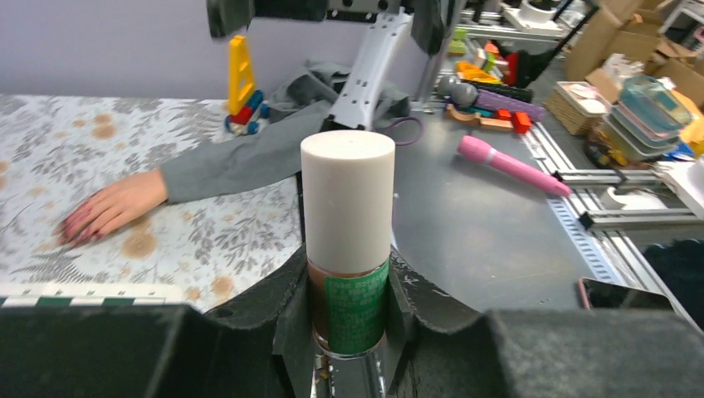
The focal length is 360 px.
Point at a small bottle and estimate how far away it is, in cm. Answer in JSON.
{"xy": [345, 155], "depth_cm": 8.2}
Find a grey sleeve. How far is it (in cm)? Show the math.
Position in the image: (233, 166)
Edge pixels: (242, 137), (261, 186)
Size in pixels = sqrt((261 - 242)^2 + (186 - 137)^2) = 53 px
Actual size ≈ 9.2 cm
Distance = focal length * actual size / size in pixels = 360 * 9.2 / 53 = 62.5 cm
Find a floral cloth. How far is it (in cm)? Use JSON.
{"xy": [206, 245], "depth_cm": 53.2}
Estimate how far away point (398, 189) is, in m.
0.67
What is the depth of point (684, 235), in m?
0.74
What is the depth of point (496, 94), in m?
0.85
